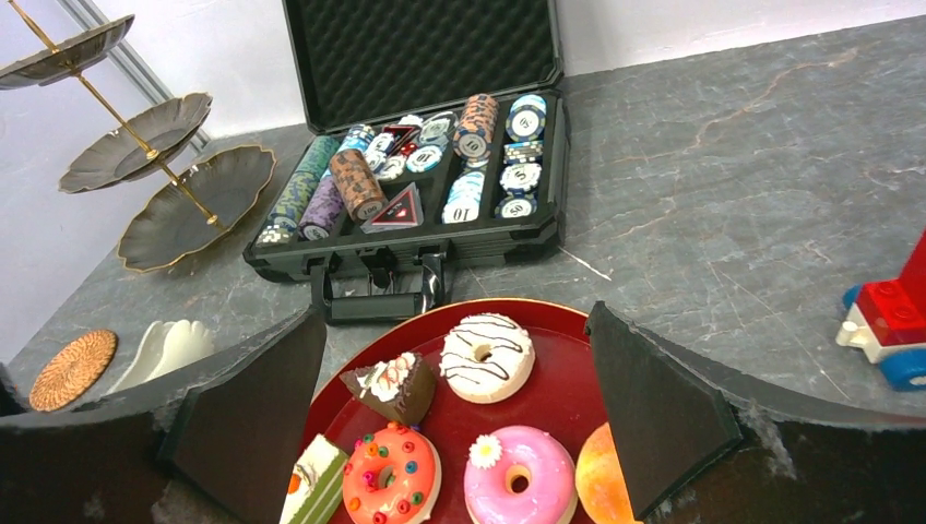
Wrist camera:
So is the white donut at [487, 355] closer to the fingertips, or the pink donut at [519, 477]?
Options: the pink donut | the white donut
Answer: the pink donut
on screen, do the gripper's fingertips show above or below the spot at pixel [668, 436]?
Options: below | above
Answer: above
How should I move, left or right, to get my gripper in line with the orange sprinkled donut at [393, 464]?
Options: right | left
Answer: left
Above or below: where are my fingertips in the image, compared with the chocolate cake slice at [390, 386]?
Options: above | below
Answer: above
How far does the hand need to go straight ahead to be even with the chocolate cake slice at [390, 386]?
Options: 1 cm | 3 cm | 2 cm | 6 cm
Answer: 6 cm
